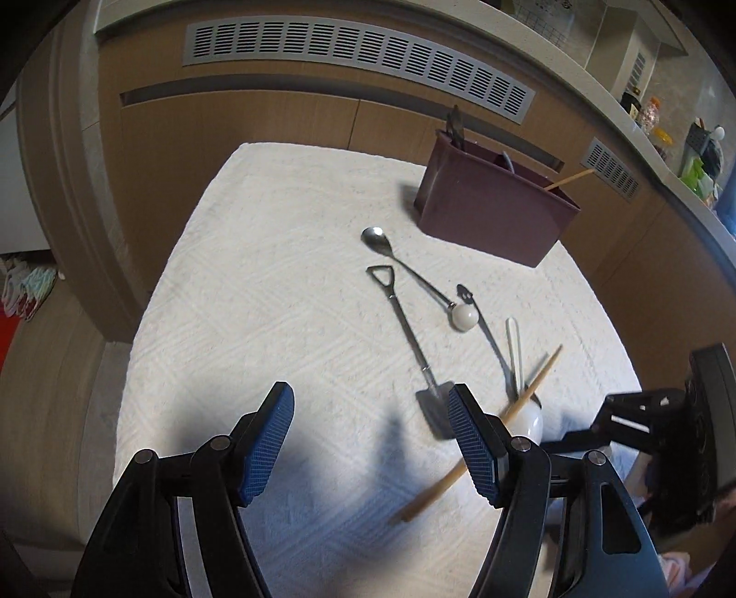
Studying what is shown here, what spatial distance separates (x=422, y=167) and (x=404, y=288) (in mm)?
316

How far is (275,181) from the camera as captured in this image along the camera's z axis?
0.982 feet

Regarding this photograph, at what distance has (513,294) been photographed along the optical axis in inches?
10.97

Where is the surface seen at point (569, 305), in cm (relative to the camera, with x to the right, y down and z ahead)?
(26.1, -0.7, 30.2)

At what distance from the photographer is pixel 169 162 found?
1.218 ft

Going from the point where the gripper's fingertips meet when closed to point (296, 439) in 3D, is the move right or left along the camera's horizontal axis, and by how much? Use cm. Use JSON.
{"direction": "left", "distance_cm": 4.1}

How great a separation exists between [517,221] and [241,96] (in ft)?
1.445

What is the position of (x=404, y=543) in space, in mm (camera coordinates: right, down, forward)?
(19, 129, 117)

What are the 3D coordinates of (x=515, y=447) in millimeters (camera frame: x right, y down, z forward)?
(44, 41, 70)

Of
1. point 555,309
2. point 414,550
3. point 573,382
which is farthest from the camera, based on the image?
point 555,309

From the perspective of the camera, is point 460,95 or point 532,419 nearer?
point 532,419

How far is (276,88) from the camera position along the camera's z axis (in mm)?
324

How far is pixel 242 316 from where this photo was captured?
184mm

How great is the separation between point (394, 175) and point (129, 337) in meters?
0.781

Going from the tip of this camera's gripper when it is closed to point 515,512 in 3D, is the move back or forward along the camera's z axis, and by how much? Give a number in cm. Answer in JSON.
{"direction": "back", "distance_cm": 8.4}

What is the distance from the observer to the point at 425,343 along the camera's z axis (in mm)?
208

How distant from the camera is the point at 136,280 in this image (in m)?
0.550

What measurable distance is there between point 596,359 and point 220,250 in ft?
1.359

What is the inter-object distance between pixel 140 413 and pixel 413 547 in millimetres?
178

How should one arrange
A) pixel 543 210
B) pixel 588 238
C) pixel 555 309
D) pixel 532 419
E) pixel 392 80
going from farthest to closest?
pixel 588 238, pixel 392 80, pixel 555 309, pixel 543 210, pixel 532 419

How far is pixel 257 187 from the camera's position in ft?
0.927

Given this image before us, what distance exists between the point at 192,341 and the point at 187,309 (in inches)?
1.08

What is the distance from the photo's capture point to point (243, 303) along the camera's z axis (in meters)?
0.191

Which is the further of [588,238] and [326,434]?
[588,238]

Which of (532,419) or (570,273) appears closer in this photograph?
(532,419)

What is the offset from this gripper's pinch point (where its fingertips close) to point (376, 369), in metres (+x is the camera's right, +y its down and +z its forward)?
(0.005, 0.004, 0.055)

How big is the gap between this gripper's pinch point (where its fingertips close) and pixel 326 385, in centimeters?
4.9
